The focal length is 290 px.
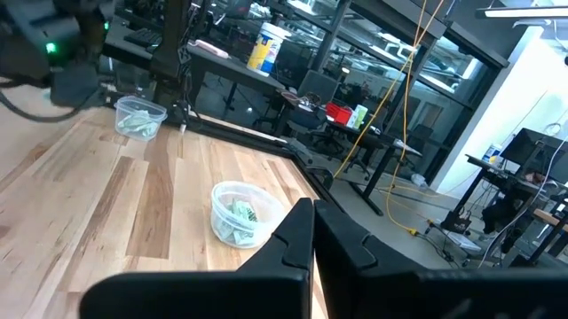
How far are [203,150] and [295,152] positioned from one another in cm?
32.1

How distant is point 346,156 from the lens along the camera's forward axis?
3928 mm

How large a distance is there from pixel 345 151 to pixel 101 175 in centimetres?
368.6

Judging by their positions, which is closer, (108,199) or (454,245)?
(108,199)

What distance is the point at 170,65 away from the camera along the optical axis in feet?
2.01

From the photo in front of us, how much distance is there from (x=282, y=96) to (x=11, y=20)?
252.5 centimetres

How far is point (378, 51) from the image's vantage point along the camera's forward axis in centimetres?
390.1

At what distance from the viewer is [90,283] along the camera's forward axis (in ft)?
0.86

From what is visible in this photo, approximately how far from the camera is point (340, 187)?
11.701 ft

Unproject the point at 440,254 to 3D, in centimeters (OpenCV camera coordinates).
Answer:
(156.0, 98.1, 294.9)

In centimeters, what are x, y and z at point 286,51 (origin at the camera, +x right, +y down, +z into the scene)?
(-4.3, -133.5, 353.2)

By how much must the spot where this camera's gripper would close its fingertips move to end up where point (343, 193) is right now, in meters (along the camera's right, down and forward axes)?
(0.624, 0.381, 3.311)

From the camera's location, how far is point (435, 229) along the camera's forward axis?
11.705 ft

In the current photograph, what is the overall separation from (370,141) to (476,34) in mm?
2569

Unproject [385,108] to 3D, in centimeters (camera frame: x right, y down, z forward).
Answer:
(128.9, -69.3, 385.7)

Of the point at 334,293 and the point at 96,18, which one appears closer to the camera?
the point at 334,293

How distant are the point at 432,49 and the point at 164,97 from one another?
412.6cm

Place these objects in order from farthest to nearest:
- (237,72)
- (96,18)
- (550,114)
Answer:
1. (550,114)
2. (237,72)
3. (96,18)

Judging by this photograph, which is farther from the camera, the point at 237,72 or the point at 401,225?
the point at 401,225

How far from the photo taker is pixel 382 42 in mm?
3933

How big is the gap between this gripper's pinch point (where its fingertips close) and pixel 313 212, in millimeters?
18

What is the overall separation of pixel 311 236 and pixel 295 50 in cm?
374.9

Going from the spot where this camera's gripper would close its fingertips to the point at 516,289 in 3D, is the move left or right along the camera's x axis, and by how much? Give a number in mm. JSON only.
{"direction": "right", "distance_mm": 18}

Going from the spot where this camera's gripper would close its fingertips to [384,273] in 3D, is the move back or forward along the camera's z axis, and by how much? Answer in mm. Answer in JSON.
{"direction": "back", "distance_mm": 55}

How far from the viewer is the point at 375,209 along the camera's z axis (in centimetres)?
329.4

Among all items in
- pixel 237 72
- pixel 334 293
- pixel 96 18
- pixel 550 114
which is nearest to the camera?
pixel 334 293

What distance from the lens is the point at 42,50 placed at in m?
0.30
